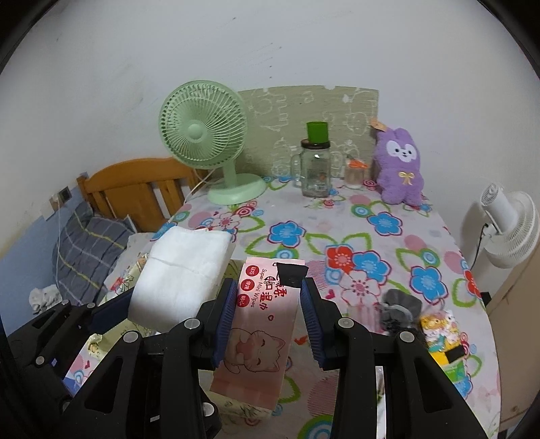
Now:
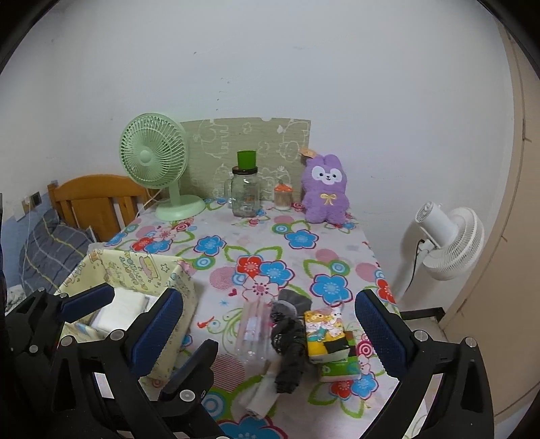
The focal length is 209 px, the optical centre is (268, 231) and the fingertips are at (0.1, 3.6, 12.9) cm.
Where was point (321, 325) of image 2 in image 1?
[440, 332]
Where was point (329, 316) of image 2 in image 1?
[444, 320]
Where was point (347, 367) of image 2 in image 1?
[456, 373]
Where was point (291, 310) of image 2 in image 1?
[407, 316]
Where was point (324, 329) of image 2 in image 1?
[442, 336]
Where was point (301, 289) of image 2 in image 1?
[401, 285]
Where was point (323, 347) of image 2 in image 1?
[445, 357]
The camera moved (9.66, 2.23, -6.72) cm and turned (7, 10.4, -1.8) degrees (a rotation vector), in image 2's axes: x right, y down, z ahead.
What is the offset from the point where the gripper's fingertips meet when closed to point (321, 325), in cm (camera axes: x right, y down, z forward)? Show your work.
In image 1: (440, 332)
Lens distortion: too large to triangulate
Depth by eye ≈ 24.2 cm
Right of the camera ≈ 6.8 cm
Down from the camera ≈ 12.0 cm
From the fingertips = (right, down, depth) − fingertips = (6.8, 12.0, 24.2) − (0.1, 3.6, 12.9) = (6.7, 8.4, 11.3) cm
Is that point where the fingertips would close? no
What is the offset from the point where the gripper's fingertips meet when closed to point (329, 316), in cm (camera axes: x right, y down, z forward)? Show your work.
In image 1: (444, 320)
Lens distortion: too large to triangulate
Depth by eye ≈ 25.6 cm
Right of the camera ≈ 8.2 cm
Down from the camera ≈ 11.4 cm
From the fingertips = (right, down, depth) − fingertips = (8.2, 11.4, 25.6) − (0.1, 3.6, 12.9) = (8.1, 7.8, 12.7) cm
Is that point where the fingertips would close? no
